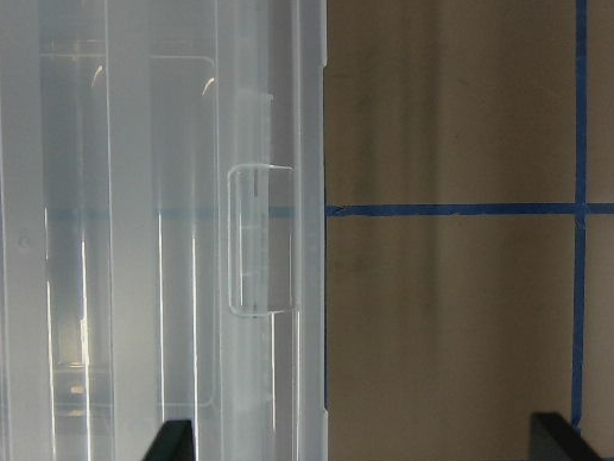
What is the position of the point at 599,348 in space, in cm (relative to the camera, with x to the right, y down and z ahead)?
(27.2, 11.0, 50.4)

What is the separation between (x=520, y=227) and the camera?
497 millimetres

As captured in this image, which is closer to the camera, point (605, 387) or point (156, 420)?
point (156, 420)

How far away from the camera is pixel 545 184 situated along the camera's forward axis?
0.495 m

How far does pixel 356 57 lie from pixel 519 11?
15.3cm

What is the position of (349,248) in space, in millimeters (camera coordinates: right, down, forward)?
(39, 17, 496)

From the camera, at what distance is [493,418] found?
506 mm

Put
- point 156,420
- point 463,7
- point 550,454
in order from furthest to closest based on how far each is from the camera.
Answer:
1. point 463,7
2. point 156,420
3. point 550,454

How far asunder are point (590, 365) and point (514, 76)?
0.905 feet

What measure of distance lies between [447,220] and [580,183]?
127 mm

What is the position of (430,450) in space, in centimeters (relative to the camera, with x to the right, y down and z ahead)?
(11.5, 20.4, 50.8)

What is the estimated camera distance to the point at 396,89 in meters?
0.488

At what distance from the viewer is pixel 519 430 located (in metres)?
0.507

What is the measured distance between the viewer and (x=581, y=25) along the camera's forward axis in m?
0.487

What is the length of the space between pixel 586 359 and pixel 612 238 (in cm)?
11.5

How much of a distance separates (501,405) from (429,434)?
0.237 feet

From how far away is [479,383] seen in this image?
50.5 centimetres

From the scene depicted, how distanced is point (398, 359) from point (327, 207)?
0.506 feet

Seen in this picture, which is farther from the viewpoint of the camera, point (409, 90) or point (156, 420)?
point (409, 90)

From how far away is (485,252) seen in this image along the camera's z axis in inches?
19.59

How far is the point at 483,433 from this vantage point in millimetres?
507

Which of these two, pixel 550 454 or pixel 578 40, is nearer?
pixel 550 454

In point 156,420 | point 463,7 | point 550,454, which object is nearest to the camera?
point 550,454
